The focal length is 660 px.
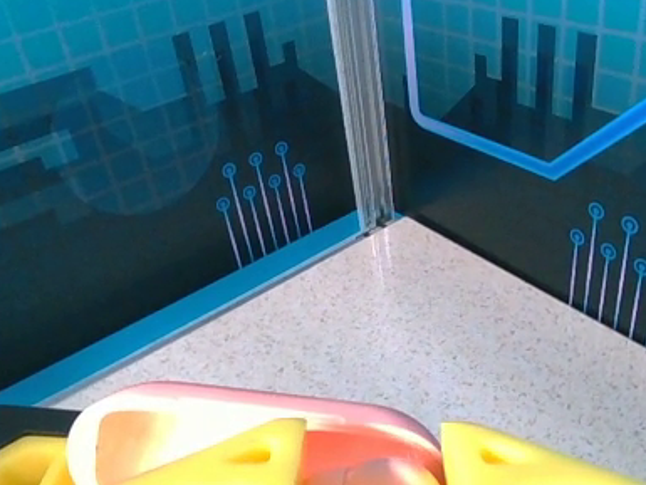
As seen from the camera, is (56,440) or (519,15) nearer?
(56,440)

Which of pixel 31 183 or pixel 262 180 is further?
pixel 262 180

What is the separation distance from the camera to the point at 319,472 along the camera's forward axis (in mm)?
97

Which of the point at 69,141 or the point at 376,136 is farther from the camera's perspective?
the point at 376,136

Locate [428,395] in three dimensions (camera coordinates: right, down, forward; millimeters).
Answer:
(101, 145, 629)

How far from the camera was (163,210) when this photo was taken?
76.8 cm

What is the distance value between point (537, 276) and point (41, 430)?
0.670 m

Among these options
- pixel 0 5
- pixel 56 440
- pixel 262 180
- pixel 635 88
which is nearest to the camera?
pixel 56 440

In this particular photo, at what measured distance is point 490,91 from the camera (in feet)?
2.220

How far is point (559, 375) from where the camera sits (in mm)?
623

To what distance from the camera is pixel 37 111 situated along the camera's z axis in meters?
0.648

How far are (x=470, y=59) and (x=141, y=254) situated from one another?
43.0 centimetres

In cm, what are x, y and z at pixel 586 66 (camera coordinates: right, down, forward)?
(23.5, -15.7, 56.5)

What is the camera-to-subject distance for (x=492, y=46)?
0.647 meters

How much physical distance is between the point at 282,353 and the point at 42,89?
13.97 inches

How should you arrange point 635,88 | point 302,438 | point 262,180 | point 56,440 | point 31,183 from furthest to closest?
point 262,180, point 31,183, point 635,88, point 56,440, point 302,438

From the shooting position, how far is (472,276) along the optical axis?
0.768 m

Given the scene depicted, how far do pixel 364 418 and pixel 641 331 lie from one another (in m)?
0.625

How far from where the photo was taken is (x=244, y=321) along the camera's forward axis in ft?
2.493

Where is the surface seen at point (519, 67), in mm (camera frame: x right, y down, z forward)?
(194, -172, 631)

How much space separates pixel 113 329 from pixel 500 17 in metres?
0.555

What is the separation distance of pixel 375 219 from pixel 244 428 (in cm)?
83.9

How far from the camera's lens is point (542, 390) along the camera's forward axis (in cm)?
61.3
